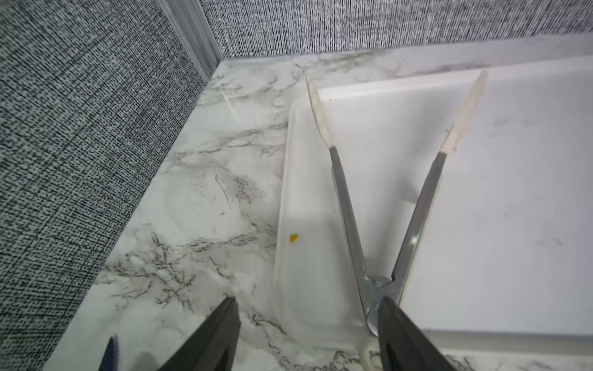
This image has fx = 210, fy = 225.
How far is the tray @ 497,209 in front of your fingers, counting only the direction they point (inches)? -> 3.5 in
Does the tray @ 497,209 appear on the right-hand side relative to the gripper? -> yes
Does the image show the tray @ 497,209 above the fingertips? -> yes
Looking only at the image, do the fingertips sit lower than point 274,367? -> no
